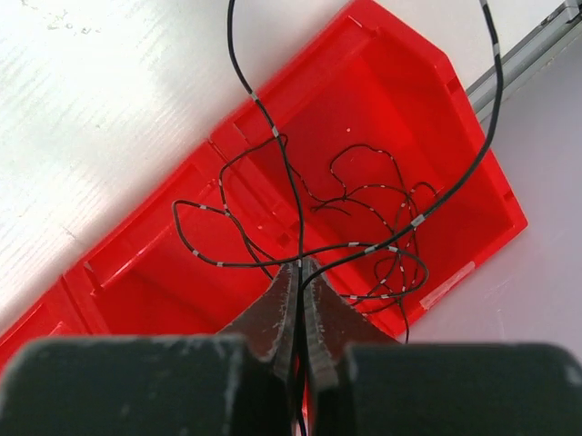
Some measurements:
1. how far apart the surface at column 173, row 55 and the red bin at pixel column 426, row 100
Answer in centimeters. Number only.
15.1
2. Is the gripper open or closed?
The gripper is closed, with its fingers pinched together.
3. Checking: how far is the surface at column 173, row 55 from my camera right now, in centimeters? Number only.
23.1
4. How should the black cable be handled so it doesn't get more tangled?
Lift it slowly and let the loops come free without yanking on them.
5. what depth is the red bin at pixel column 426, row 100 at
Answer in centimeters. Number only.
22.8
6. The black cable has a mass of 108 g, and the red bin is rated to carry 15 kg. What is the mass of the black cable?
108 g
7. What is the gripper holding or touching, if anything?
It appears to be holding a thin black cable with light marks along it.
